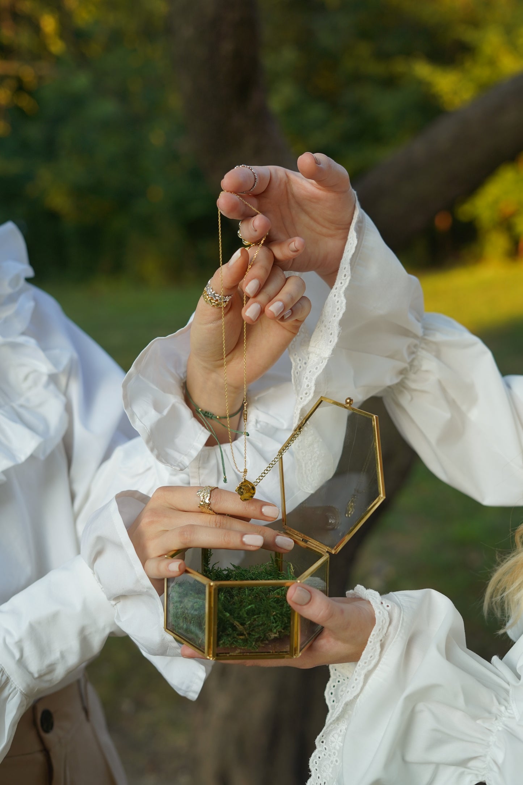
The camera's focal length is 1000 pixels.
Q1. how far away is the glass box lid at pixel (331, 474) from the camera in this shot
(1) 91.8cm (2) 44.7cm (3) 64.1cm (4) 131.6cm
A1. 1

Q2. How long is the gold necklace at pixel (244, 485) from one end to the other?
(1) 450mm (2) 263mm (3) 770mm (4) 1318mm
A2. 2

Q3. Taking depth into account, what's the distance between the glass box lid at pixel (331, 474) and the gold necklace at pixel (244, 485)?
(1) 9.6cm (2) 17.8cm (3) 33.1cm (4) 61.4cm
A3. 1

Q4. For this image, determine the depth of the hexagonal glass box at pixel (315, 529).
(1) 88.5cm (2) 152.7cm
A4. 1

